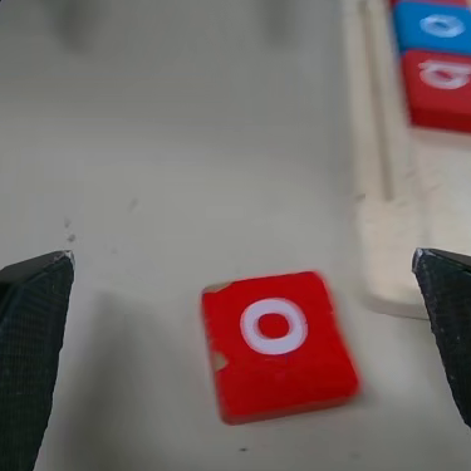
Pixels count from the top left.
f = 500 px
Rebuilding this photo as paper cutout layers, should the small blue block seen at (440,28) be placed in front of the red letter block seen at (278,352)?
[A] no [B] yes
[A]
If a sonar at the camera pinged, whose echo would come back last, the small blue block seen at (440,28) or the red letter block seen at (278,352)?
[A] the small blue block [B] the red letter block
[A]
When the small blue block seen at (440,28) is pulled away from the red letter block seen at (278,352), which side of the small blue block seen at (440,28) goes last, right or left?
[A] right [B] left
[B]
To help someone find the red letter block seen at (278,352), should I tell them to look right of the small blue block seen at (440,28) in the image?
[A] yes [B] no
[B]
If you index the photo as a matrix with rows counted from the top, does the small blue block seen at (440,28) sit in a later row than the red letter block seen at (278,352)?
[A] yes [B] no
[B]
